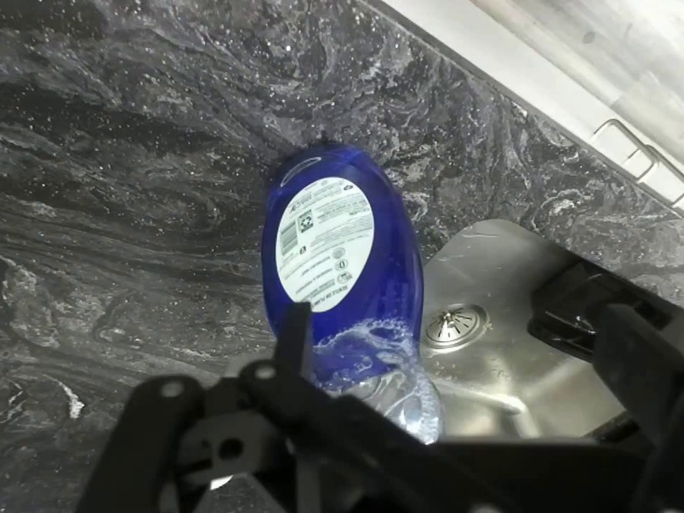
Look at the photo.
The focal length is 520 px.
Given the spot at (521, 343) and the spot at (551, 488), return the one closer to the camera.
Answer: the spot at (551, 488)
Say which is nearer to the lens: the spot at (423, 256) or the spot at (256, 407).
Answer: the spot at (256, 407)
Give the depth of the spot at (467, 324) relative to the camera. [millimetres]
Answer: about 830 millimeters
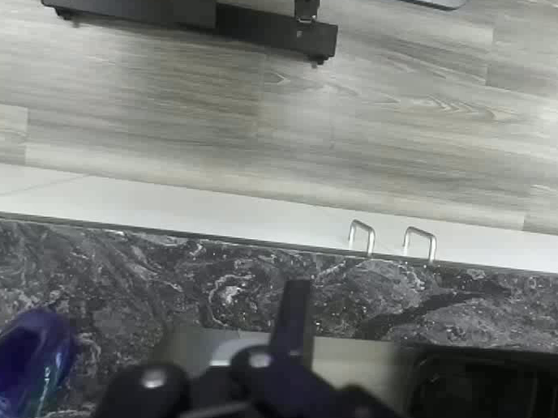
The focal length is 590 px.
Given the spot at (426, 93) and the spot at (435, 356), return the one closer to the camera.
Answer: the spot at (435, 356)
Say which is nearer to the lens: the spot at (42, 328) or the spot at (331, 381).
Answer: the spot at (42, 328)
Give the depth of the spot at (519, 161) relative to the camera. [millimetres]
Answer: about 1572 millimeters
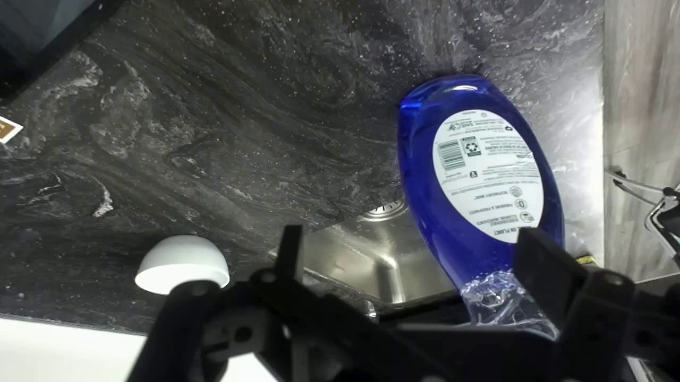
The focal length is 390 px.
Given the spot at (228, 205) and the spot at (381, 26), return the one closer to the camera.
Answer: the spot at (381, 26)
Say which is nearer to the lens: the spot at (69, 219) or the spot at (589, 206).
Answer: the spot at (69, 219)
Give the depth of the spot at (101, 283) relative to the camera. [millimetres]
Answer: about 530 millimeters
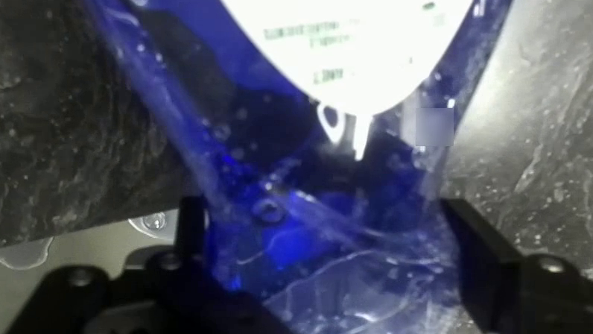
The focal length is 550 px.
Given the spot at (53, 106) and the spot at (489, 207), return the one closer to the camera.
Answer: the spot at (53, 106)
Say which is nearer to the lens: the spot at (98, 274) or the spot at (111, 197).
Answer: the spot at (98, 274)
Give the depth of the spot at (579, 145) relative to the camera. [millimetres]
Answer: about 218 millimeters
